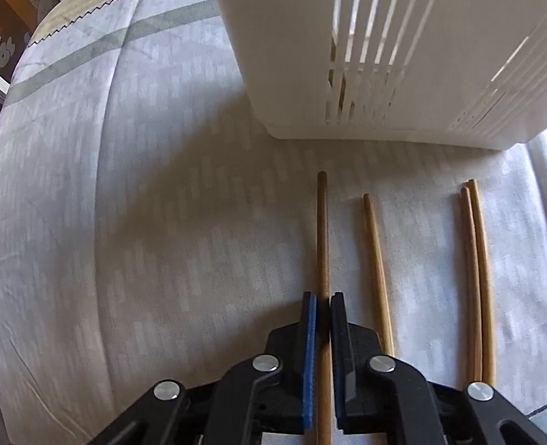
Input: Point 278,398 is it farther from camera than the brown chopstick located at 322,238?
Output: no
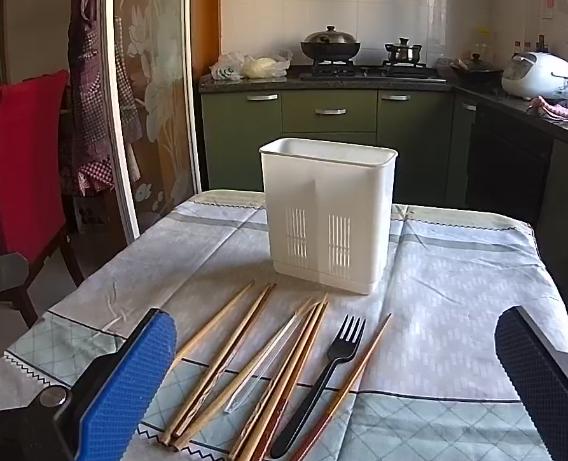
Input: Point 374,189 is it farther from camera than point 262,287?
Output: no
